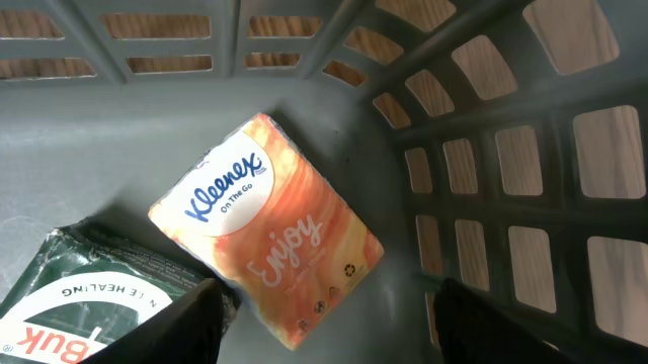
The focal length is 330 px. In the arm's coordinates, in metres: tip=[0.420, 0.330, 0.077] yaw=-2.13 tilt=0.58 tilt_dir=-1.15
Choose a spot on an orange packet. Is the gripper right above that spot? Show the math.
Orange packet: pixel (253, 211)
Going straight down, the gripper lands at: (300, 277)
Gap right in the image: about -0.016 m
Gap up in the image: about 0.024 m
Image right, in the arm's axes = (cos(yaw), sin(yaw)) = (cos(-2.13), sin(-2.13)) = (-0.531, -0.848)
Image up, in the arm's axes = (-sin(yaw), cos(yaw)) = (0.848, -0.531)
Move = gap right * image right + gap up * image up = -0.016 * (-0.531, -0.848) + 0.024 * (0.848, -0.531) = (0.029, 0.001) m
Goal = tip + move = (0.420, 0.330) + (0.029, 0.001) = (0.449, 0.331) m
Distance to move = sqrt(0.029^2 + 0.001^2) = 0.029 m
Lined up (within 0.02 m)? 0.029 >= 0.02, so no
